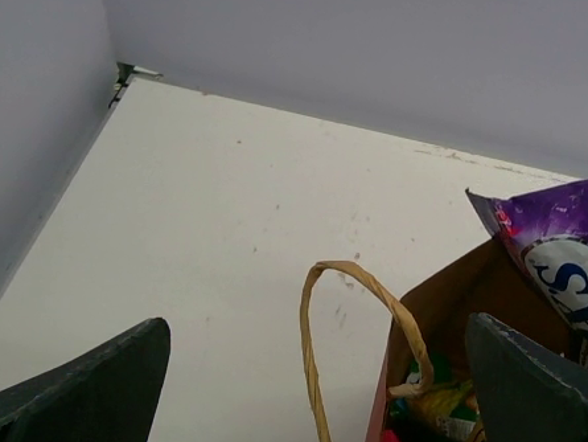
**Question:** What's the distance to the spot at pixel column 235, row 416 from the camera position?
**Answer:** 0.425 meters

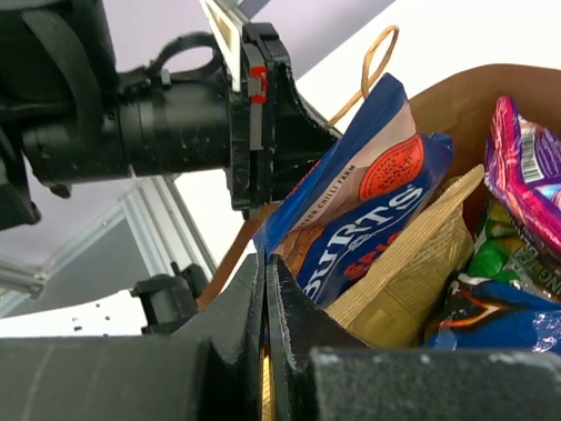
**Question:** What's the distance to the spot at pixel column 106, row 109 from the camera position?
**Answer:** 0.219 meters

